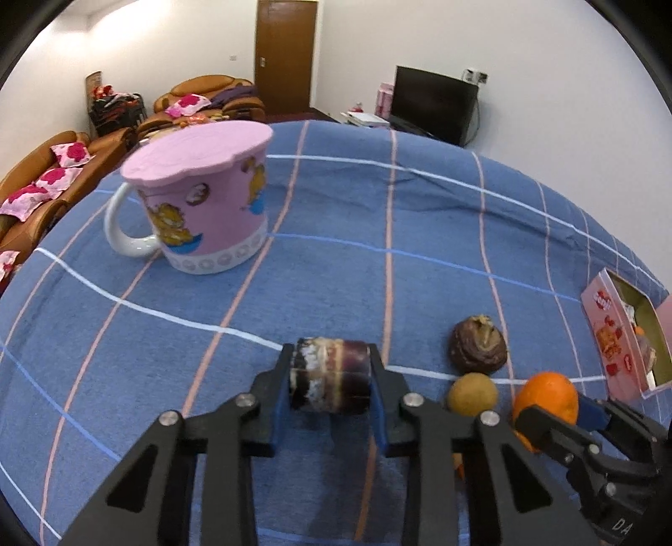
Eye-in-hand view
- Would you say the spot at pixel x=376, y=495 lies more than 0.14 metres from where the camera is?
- no
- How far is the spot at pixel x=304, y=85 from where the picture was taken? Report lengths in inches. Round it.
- ~122 inches
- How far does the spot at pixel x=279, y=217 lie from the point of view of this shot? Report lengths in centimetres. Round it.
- ~20 centimetres
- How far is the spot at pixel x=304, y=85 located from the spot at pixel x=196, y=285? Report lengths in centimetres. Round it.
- ~432 centimetres
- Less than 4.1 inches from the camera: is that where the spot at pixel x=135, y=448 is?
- yes
